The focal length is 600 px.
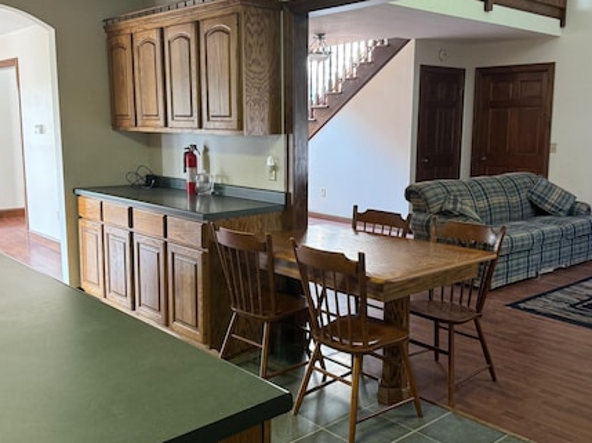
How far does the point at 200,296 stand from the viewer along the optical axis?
3.55m

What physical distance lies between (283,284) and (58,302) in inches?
92.1

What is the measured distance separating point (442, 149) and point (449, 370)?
5333mm

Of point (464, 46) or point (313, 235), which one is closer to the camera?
point (313, 235)

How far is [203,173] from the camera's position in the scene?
4572 mm

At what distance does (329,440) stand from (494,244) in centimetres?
133

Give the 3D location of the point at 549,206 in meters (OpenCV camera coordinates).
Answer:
(2.56, -0.15, 6.06)

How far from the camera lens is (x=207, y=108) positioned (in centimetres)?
388

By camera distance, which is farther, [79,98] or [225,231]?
[79,98]

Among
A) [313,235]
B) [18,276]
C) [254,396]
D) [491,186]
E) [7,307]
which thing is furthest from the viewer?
[491,186]

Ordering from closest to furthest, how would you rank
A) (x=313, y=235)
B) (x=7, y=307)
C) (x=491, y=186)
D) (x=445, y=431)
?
1. (x=7, y=307)
2. (x=445, y=431)
3. (x=313, y=235)
4. (x=491, y=186)

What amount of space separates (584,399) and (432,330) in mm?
1171

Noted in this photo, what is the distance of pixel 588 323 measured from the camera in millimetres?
4230

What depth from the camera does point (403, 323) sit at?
292 cm

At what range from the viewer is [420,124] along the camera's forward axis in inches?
296

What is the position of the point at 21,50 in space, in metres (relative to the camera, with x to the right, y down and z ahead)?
(-3.11, -1.94, 6.77)

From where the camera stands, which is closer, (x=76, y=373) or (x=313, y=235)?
(x=76, y=373)

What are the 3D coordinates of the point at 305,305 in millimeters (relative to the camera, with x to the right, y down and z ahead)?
(52, 455, 3264)

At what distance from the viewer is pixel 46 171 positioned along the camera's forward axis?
666 cm

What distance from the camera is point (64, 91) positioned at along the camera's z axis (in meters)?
4.63

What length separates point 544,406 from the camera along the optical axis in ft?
9.92

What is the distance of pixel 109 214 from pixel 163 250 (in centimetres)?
75

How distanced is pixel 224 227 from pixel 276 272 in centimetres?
60
